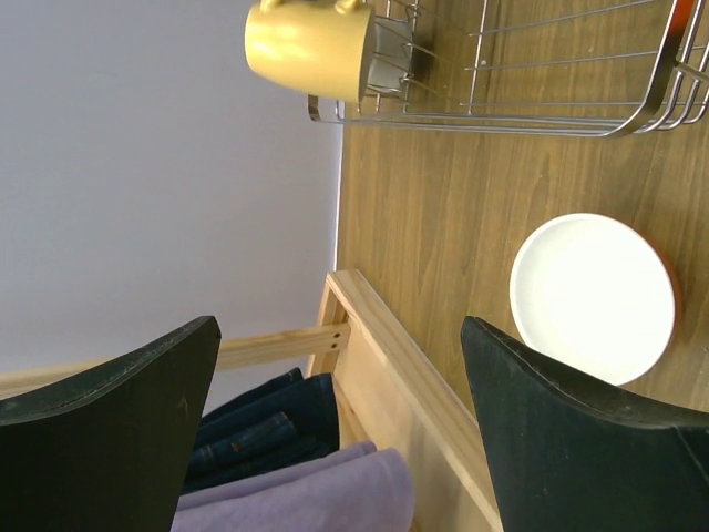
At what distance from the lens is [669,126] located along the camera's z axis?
0.928 feet

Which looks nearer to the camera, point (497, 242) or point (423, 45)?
point (497, 242)

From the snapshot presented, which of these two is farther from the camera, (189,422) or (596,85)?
(596,85)

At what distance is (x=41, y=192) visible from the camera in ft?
1.780

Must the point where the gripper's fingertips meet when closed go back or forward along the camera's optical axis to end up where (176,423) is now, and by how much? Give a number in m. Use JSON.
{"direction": "back", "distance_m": 0.034}

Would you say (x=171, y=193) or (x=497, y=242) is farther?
(x=171, y=193)

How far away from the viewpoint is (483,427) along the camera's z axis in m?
0.126

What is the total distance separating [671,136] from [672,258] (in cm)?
8.1

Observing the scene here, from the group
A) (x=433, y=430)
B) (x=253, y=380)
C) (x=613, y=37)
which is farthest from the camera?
(x=253, y=380)

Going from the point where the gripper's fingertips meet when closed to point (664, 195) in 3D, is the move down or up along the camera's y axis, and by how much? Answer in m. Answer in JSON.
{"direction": "up", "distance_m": 0.070}

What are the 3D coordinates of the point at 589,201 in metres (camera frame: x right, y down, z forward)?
(0.183, -0.055, 0.339)

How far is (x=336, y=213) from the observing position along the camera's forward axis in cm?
73.7

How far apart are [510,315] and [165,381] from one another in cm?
36.8

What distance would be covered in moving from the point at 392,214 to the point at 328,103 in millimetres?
230

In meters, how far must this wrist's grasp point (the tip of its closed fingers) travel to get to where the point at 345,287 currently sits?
0.483

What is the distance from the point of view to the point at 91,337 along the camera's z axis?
0.616 metres

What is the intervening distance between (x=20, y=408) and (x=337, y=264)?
676mm

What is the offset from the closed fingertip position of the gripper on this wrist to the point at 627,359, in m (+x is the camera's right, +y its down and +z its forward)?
(0.188, 0.041, 0.140)

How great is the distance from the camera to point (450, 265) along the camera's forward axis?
0.491m

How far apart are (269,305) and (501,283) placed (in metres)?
0.423

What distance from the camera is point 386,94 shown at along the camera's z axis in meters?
0.550

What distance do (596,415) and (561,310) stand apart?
0.296m

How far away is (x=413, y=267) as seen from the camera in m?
0.552

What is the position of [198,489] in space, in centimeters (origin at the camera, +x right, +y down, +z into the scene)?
(-13.4, 18.4, 36.3)

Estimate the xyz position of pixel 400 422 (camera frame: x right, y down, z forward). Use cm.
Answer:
(6.0, 21.0, 60.1)

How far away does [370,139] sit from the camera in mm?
616

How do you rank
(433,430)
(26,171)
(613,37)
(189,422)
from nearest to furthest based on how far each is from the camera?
(189,422) < (613,37) < (433,430) < (26,171)
